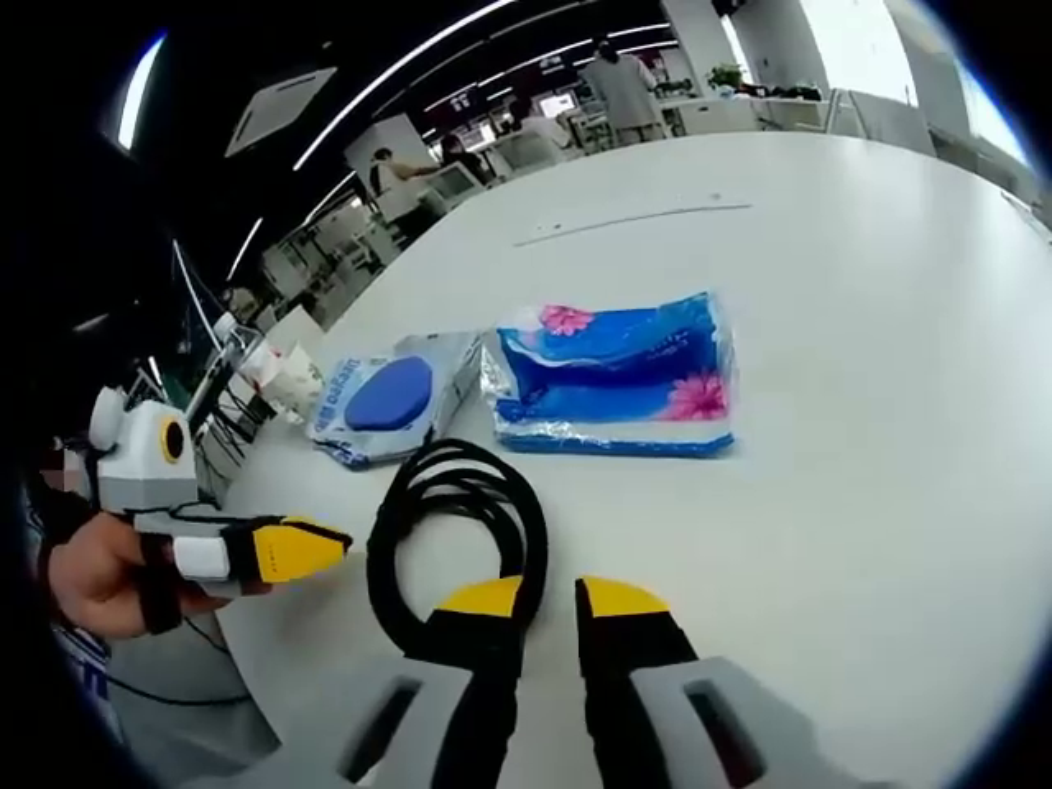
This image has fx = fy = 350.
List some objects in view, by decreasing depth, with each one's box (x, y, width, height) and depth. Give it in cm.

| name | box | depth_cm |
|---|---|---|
| blue tissue pack | [306, 332, 174, 138] | 27.2 |
| blue tissue pack | [482, 293, 251, 164] | 19.1 |
| coiled black cable | [367, 439, 182, 214] | 17.9 |

